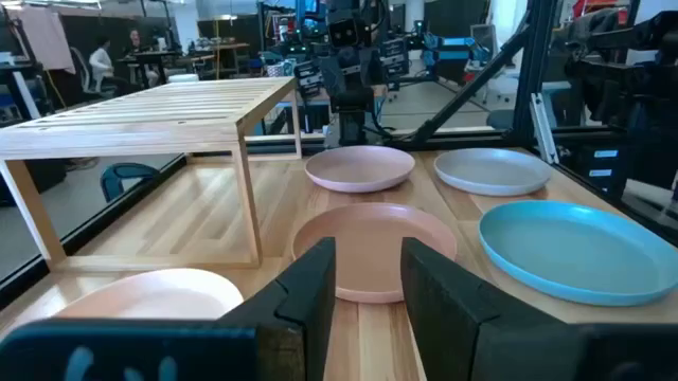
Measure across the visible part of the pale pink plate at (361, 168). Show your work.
Physical span: about 19.0 cm
Opposite edges: (306, 169), (411, 169)
Apparent span = 411 - 306 = 105 px
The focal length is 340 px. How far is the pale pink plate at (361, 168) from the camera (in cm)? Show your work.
Depth = focal length * physical span / apparent span = 340 * 19.0 / 105 = 61.5 cm
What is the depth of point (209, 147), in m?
0.332
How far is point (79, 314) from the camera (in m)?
0.319
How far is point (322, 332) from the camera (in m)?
0.076
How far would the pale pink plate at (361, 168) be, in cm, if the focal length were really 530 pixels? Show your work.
Depth = focal length * physical span / apparent span = 530 * 19.0 / 105 = 95.9 cm
